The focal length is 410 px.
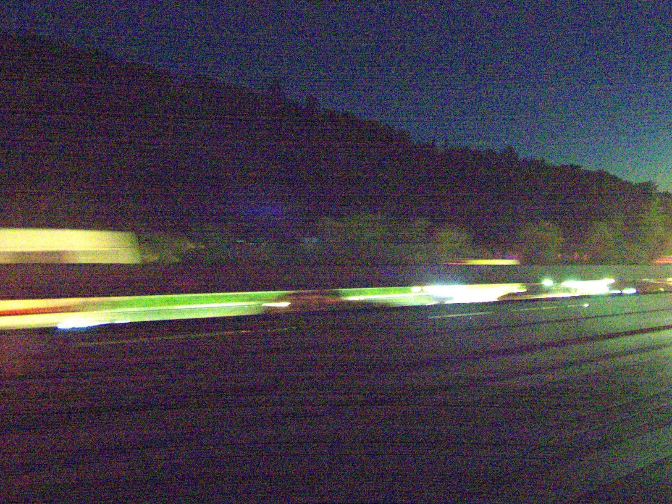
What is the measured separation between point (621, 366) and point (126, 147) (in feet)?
278

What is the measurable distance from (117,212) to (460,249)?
2447 inches

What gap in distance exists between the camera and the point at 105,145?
250 feet

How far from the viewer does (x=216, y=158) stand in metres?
80.6

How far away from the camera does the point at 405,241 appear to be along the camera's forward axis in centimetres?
3438

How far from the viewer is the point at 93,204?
239 feet

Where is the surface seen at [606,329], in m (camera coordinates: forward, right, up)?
(4.01, 2.74, -0.75)

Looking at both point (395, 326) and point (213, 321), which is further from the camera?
point (395, 326)

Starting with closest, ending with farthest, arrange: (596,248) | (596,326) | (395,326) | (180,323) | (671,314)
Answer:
(180,323) < (395,326) < (596,326) < (671,314) < (596,248)

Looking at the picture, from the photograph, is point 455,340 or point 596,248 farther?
point 596,248

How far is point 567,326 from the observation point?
3.71m

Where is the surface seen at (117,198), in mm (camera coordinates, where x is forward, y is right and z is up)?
(73558, -37160, 8730)

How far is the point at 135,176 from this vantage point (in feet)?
255

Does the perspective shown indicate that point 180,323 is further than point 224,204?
No

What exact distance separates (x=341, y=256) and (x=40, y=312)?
26.7 metres

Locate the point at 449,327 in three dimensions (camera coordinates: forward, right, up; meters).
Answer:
(3.02, 0.85, -0.54)

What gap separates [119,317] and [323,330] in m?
1.12

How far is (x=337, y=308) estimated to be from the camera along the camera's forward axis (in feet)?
8.93

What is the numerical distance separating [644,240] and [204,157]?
239 feet

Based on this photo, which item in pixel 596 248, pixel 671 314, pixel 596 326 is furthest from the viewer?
pixel 596 248

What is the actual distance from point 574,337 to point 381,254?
27.3 metres

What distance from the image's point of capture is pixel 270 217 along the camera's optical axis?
76419 millimetres

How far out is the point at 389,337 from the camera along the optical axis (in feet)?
9.17
